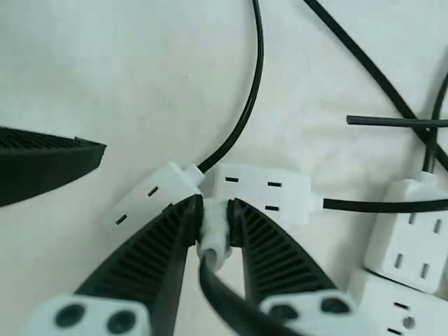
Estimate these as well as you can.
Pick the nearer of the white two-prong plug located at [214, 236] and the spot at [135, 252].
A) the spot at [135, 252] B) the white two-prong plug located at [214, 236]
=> A) the spot at [135, 252]
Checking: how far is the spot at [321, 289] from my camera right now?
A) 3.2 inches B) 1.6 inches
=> A) 3.2 inches
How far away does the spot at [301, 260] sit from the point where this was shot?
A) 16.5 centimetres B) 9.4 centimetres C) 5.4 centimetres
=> B) 9.4 centimetres
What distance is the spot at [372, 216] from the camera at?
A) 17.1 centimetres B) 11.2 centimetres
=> A) 17.1 centimetres
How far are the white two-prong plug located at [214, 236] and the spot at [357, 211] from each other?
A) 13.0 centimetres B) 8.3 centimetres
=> B) 8.3 centimetres
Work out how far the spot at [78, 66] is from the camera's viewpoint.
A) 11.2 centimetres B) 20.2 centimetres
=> B) 20.2 centimetres
